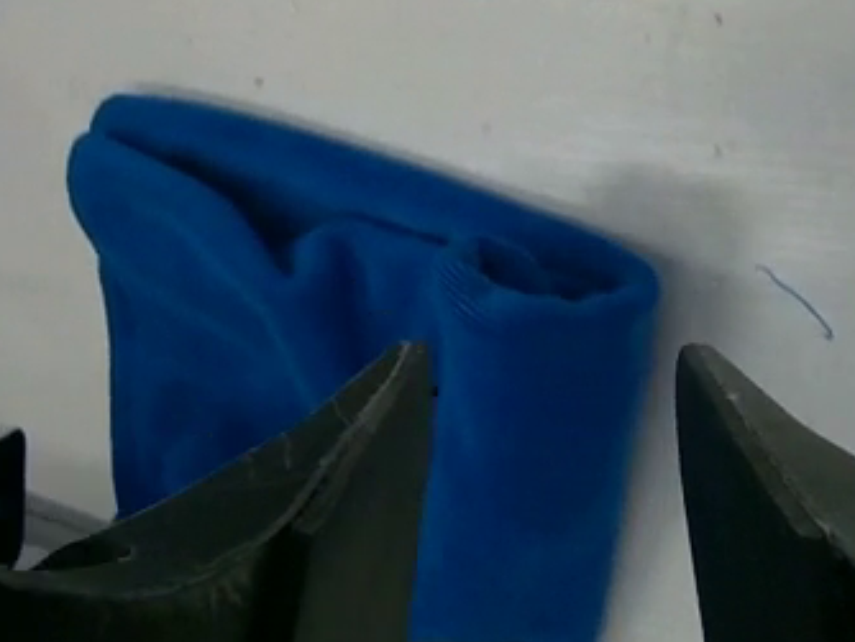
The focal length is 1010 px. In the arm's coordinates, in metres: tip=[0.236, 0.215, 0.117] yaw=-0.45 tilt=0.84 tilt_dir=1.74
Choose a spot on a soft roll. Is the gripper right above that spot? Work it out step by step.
Soft roll: at (556, 321)
Where the gripper would land: (796, 245)
Offset right in the picture ≈ -0.037 m
Offset up in the picture ≈ -0.013 m
Picture right, in the arm's axes = (cos(yaw), sin(yaw)) = (cos(-0.45), sin(-0.45)) = (0.900, -0.435)
Picture up, in the arm's axes = (-sin(yaw), cos(yaw)) = (0.435, 0.900)
Move = offset right * picture right + offset up * picture up = -0.037 * (0.900, -0.435) + (-0.013) * (0.435, 0.900) = (-0.039, 0.004) m
Goal = tip + move = (0.236, 0.215) + (-0.039, 0.004) = (0.197, 0.219) m
Length of the move = sqrt((-0.039)^2 + 0.004^2) = 0.039 m
Lined up (within 0.02 m)? 0.039 >= 0.02, so no
